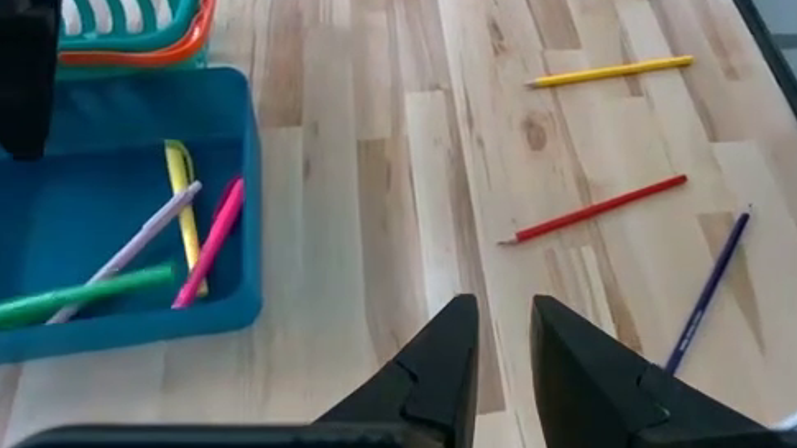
How far forward, along the gripper's axis, is the pink marker @ x=227, y=214 from the tips of the jaws?
a: 43.5 cm
b: 67.6 cm
c: 28.0 cm
d: 105.0 cm
Answer: c
Check the distance from my fingertips to the green marker @ x=12, y=314.
a: 39.6 cm
b: 26.2 cm
Answer: a
Looking at the gripper, is the pink marker @ x=227, y=214 off to its left or its right?
a: right
b: left
Answer: b
